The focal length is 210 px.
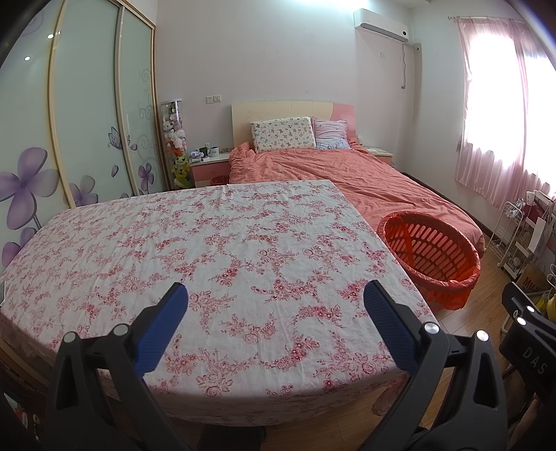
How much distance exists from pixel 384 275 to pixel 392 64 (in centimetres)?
324.6

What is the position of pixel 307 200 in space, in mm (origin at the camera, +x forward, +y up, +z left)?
(543, 67, -77)

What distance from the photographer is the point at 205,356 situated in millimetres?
208

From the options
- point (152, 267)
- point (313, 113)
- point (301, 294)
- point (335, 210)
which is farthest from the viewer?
point (313, 113)

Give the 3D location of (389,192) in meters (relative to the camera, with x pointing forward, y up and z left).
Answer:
(1.245, 0.224, -0.729)

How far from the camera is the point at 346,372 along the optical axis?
0.188m

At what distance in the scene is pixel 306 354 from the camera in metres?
0.213

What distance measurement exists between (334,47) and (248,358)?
2974mm

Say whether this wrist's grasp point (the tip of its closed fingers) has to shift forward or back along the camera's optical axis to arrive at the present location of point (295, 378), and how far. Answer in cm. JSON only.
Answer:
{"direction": "forward", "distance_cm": 5.7}

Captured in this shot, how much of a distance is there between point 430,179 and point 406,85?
57.33 inches

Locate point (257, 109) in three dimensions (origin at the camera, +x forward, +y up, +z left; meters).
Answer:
(2.115, 1.305, 0.217)

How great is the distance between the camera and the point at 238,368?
197 millimetres

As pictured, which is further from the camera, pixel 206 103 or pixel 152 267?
pixel 206 103

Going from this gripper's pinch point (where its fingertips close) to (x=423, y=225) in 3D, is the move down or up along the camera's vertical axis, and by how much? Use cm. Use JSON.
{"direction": "up", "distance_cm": 3.8}

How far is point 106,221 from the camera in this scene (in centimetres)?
48.3

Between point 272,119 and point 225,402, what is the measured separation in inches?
96.48

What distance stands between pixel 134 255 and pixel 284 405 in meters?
0.375

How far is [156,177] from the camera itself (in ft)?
6.652

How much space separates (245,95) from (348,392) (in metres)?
2.563

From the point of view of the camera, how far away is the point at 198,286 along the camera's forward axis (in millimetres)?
302

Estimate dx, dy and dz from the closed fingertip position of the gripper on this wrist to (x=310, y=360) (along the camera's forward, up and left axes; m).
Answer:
(0.075, -0.118, -0.038)

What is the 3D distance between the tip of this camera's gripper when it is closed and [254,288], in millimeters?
183

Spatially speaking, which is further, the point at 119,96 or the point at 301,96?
the point at 301,96

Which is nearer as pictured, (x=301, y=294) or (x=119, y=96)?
(x=301, y=294)

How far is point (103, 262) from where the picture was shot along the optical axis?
333mm

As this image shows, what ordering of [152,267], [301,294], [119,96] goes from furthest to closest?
[119,96] > [152,267] > [301,294]

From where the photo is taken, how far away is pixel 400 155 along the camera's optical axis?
110.01 inches
